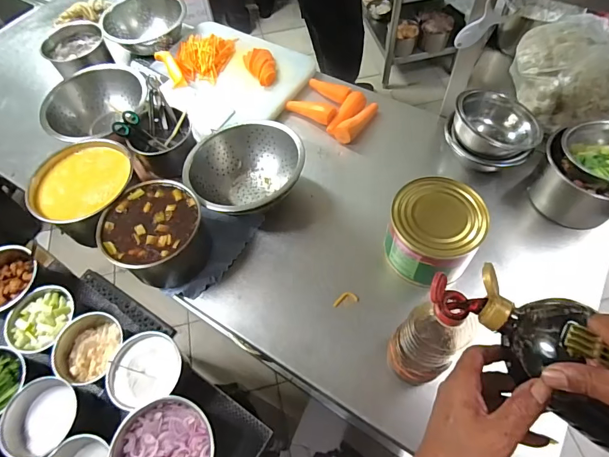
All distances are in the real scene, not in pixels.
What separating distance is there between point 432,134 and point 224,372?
1079 mm

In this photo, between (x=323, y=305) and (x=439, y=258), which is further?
(x=323, y=305)

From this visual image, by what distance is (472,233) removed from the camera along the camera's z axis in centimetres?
62.7

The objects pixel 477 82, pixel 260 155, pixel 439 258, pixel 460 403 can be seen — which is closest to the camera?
pixel 460 403

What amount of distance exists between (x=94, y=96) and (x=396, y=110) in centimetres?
72.2

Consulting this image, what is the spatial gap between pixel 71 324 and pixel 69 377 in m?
0.09

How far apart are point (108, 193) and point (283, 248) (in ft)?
1.14

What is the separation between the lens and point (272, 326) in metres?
0.69

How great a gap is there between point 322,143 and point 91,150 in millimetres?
486

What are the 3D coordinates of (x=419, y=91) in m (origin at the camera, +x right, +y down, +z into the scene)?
(0.653, -0.781, 2.198)

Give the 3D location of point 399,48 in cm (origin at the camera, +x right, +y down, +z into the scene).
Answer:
(50.5, -95.9, 205.4)

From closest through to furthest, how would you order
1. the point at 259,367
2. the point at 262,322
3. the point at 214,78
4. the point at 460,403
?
1. the point at 460,403
2. the point at 262,322
3. the point at 214,78
4. the point at 259,367

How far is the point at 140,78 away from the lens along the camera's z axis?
894 mm

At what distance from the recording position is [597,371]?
0.30 metres

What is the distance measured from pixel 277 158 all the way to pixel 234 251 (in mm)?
221

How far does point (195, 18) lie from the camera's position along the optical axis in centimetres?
234.3

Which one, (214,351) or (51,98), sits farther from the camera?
(214,351)

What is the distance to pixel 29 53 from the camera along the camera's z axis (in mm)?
1185

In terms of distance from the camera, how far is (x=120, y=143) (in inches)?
30.81

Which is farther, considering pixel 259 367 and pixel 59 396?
pixel 259 367

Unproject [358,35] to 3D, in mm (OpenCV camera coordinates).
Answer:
(223, -798, 1593)

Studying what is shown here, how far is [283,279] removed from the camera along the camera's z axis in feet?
2.42

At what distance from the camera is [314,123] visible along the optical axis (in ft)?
2.99
